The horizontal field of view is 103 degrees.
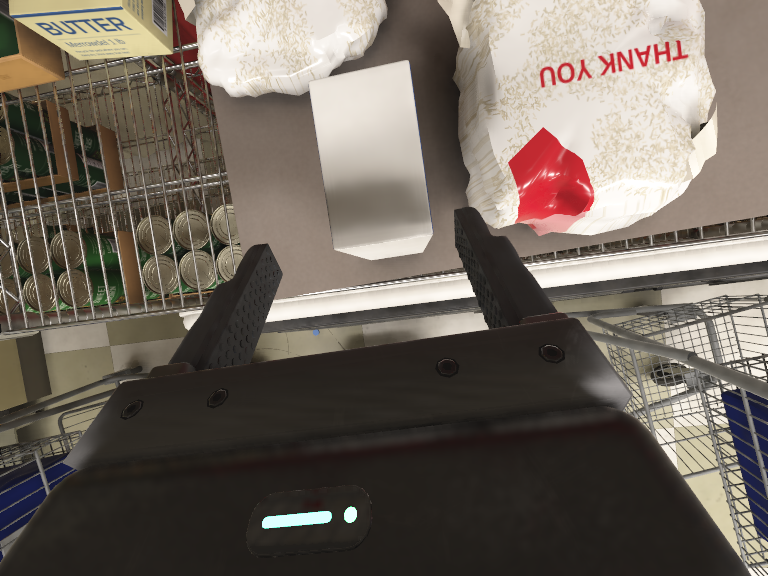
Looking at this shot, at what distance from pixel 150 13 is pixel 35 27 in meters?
0.115

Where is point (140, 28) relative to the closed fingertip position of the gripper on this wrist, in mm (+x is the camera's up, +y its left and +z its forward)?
(244, 239, 161)

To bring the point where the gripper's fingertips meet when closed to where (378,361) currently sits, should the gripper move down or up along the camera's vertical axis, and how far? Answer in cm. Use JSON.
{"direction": "down", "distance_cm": 3.8}

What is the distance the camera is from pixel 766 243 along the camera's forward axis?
21.36 inches

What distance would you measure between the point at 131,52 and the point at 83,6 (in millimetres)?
57

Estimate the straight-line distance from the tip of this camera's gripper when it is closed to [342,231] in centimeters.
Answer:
3.3

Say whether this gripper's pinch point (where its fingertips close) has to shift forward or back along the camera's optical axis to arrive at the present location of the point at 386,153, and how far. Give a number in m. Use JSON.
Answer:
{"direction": "forward", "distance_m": 0.023}

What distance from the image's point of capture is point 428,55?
12.72 inches

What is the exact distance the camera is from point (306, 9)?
0.929 ft

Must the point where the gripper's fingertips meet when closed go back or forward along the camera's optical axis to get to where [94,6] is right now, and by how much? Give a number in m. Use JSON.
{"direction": "forward", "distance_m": 0.137}

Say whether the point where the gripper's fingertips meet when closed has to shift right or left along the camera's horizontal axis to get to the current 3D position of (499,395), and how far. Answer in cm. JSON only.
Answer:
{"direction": "right", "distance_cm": 3.2}

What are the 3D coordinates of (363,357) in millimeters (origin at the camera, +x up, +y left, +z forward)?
(-16, 5, 69)

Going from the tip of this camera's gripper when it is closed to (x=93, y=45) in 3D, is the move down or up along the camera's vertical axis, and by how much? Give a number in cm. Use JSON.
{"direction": "up", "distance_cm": 24.6}

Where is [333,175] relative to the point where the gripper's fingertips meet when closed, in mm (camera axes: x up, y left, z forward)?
(44, 19, 26)

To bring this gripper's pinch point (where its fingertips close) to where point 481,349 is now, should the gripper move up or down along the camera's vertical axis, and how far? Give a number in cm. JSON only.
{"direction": "down", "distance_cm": 3.5}

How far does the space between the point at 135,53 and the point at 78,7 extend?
0.193 ft

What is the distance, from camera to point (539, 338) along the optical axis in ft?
0.210

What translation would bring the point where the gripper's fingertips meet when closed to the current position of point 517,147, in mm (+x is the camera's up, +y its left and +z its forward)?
(81, -109, 73)

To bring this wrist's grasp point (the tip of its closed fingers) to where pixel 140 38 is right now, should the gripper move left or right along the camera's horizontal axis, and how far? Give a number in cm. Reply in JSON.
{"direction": "left", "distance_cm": 25.0}

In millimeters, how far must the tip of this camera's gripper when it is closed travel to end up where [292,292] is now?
221
